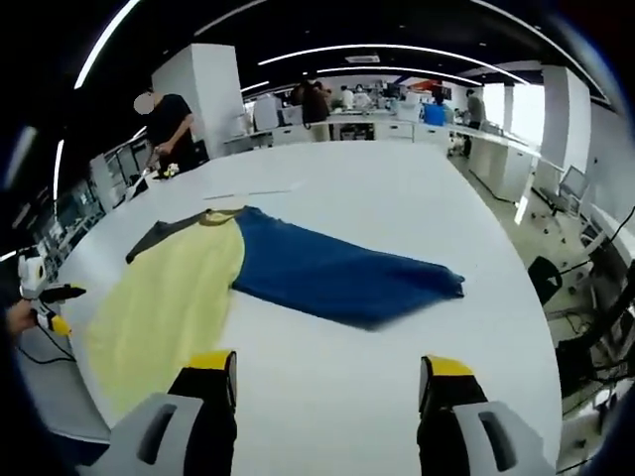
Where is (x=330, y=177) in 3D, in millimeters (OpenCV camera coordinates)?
(16, -200, 502)

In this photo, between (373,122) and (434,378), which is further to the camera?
(373,122)

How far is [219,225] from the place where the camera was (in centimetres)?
33.7

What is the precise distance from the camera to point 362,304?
0.20m

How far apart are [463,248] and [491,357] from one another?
153 mm

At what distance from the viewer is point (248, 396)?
0.487ft

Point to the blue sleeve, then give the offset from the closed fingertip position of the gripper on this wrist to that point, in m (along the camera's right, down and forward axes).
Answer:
(337,273), offset (0.004, -0.036, 0.111)

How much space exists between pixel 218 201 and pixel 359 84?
549.0 centimetres

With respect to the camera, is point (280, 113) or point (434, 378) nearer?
point (434, 378)

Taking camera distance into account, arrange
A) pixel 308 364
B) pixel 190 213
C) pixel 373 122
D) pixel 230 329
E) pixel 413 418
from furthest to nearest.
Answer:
pixel 373 122, pixel 190 213, pixel 230 329, pixel 308 364, pixel 413 418

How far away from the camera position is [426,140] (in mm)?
1717

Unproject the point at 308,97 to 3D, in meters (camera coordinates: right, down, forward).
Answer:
(-0.180, -1.744, 1.815)

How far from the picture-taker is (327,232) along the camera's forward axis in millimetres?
323

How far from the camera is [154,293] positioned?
246 mm

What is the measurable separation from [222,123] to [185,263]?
10.088 ft

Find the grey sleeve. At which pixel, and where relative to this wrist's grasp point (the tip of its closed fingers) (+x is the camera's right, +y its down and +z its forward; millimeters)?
(159,236), offset (-387, -101, 241)

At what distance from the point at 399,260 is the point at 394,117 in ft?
7.74

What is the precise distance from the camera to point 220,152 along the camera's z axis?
2.43m

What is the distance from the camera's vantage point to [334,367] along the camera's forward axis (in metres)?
0.16
